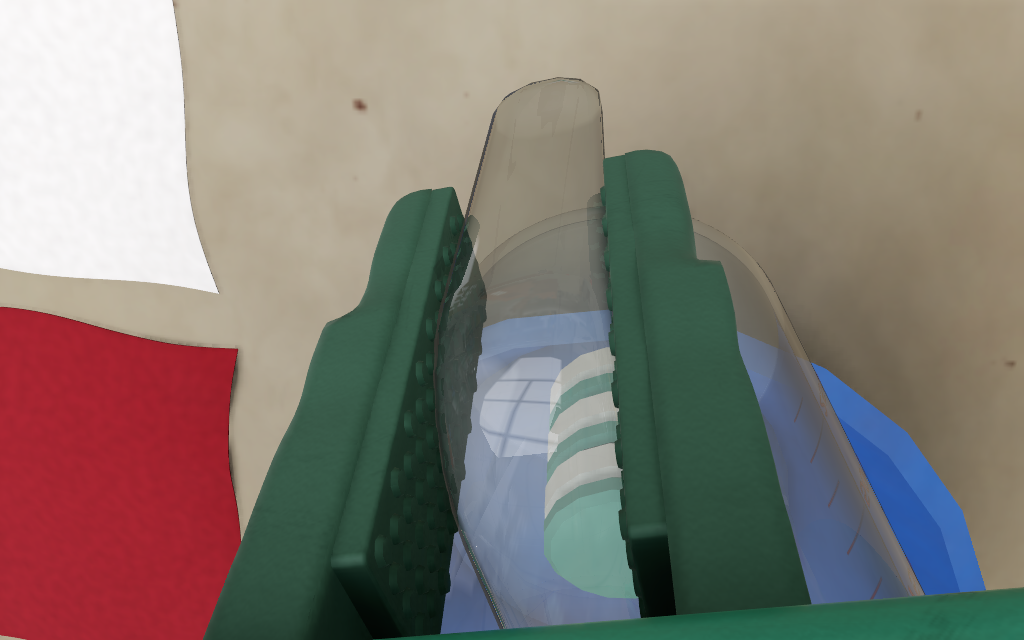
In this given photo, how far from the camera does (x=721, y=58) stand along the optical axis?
0.379 m

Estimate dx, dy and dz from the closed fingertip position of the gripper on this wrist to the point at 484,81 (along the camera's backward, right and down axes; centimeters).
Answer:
(-25.1, -1.9, -9.1)

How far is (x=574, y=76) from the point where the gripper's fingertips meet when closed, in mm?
263

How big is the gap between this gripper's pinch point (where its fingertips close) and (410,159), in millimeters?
281

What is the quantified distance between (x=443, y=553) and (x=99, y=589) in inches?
20.94

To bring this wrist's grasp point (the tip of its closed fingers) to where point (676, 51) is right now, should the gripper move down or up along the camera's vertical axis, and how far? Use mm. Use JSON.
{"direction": "up", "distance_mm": 100}

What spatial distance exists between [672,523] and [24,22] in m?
0.462

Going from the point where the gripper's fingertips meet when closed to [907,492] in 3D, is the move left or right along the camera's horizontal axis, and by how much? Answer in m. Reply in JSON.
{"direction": "right", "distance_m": 0.144}

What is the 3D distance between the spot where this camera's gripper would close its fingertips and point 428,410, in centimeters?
6.1

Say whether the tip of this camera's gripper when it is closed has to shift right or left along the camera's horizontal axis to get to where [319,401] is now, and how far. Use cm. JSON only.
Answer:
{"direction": "left", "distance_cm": 2.7}

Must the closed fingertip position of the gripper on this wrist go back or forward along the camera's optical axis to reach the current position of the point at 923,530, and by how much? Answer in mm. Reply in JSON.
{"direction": "forward", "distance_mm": 178}

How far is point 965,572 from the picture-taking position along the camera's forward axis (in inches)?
12.42

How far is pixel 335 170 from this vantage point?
1.378 feet

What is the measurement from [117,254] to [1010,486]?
1.615ft

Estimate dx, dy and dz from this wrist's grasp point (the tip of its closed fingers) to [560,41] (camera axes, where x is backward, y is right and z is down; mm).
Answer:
(-241, 17, -107)

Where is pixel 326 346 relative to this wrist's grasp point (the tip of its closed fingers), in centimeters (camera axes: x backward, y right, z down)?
(4.4, -2.8, 2.6)

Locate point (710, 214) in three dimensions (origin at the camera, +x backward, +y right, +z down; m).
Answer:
(-0.404, 0.097, -0.052)

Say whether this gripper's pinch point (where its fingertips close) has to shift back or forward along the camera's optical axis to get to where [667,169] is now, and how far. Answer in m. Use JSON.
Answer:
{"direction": "back", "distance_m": 0.028}

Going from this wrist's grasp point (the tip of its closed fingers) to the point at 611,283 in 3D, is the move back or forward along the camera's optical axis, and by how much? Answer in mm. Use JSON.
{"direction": "back", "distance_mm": 46}

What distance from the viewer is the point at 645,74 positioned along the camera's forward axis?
1.264 feet
